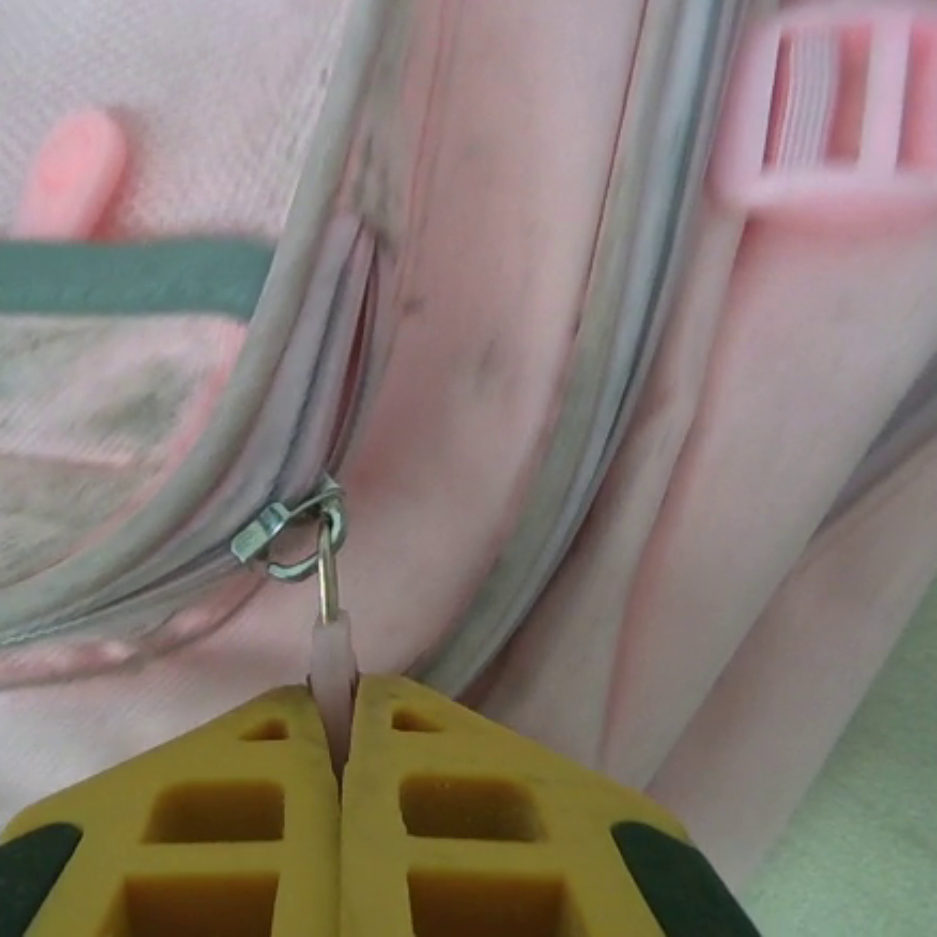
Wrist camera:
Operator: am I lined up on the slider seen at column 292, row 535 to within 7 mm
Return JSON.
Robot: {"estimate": false}
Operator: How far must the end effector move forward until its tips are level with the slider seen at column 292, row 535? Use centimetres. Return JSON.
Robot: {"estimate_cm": 1.4}
